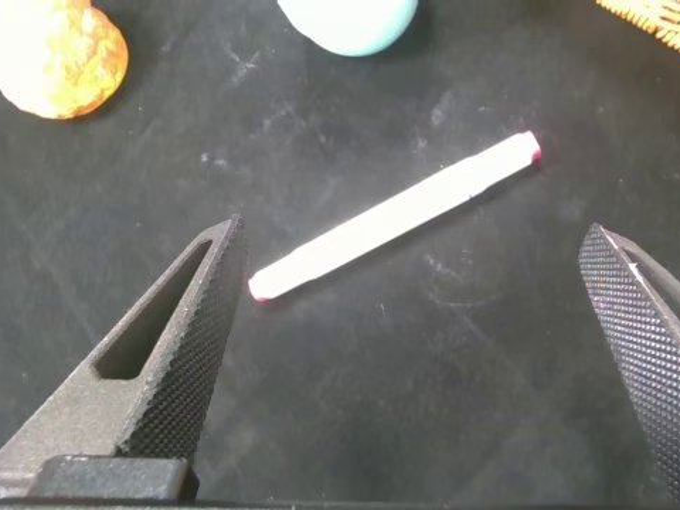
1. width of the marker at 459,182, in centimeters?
That'd be about 1.7 centimeters.
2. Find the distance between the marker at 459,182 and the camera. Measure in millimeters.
It's 215 millimeters away.
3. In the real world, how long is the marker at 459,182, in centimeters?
My estimate is 15.4 centimeters.
